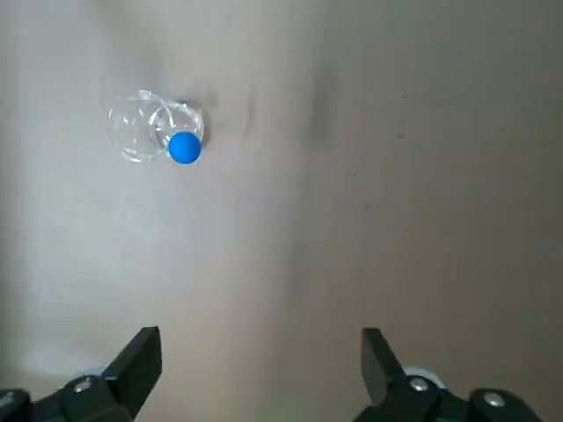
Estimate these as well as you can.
What's the grasp width for the blue bulb in centimeters? 4.0
